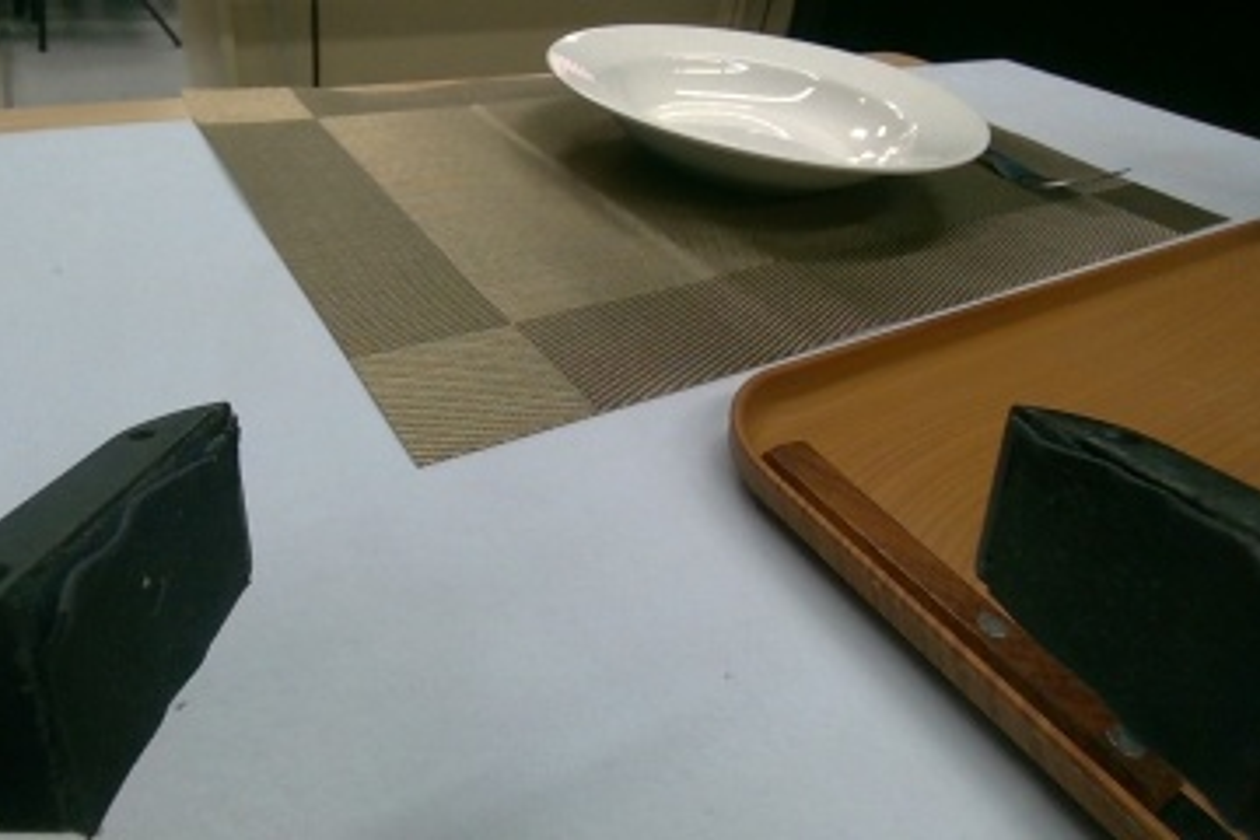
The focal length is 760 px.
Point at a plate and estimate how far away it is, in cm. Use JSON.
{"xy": [775, 113], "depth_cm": 42.4}
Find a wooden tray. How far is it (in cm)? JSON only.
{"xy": [1132, 344], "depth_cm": 27.2}
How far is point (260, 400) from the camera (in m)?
0.209
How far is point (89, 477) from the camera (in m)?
0.072
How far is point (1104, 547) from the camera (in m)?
0.076
